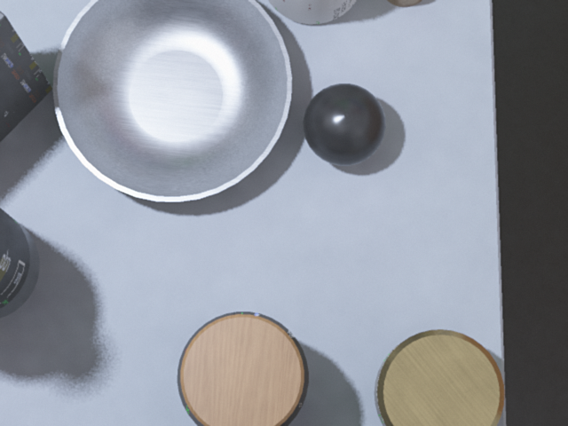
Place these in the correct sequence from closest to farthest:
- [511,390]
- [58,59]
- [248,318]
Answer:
[248,318] → [58,59] → [511,390]

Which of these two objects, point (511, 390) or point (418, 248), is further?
point (511, 390)

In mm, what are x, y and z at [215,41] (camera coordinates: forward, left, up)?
(1010, 49, 121)

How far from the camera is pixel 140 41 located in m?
1.01

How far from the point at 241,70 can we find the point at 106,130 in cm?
10.4

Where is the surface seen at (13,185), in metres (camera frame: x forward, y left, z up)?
(1.000, 0.189, 0.020)

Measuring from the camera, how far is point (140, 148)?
3.280 feet

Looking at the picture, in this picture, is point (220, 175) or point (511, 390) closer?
point (220, 175)

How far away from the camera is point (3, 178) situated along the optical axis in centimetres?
100.1

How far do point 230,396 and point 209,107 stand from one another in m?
0.23

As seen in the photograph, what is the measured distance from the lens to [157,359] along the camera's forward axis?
98.3 cm

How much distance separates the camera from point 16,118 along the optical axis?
3.258 feet

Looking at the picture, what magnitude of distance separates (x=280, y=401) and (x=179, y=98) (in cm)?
24.5

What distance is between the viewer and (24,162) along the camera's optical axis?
1.00 metres

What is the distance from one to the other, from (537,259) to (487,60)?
31.73 inches

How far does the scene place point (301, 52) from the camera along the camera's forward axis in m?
1.02

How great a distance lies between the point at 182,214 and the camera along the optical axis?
998 millimetres
